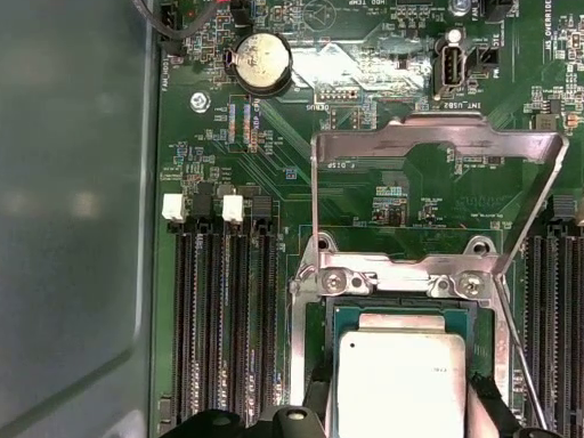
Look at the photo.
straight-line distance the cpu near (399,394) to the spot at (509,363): 4 centimetres
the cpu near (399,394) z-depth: 15 centimetres
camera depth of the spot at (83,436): 13 centimetres
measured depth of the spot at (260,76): 16 centimetres
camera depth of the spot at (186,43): 17 centimetres
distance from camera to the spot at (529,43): 16 centimetres
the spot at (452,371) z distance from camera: 15 centimetres
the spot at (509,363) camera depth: 16 centimetres
